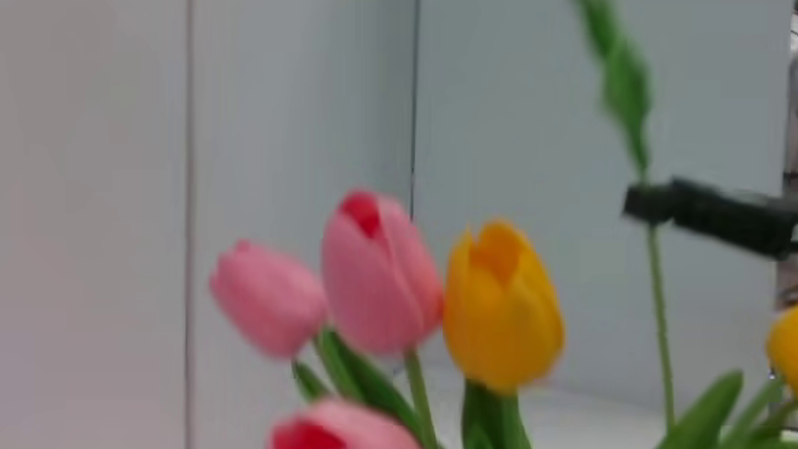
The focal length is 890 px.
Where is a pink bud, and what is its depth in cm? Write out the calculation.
Pixel: (383, 285)
Edges: (357, 191), (400, 352)
Size in pixels = sqrt((400 - 357)^2 + (352 - 191)^2) = 167 px
True size: about 4.7 cm
Depth = focal length * true size / size in pixels = 890 * 4.7 / 167 = 25.0 cm
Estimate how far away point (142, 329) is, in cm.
64.1
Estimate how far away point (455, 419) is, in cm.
92.3
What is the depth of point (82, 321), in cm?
58.6
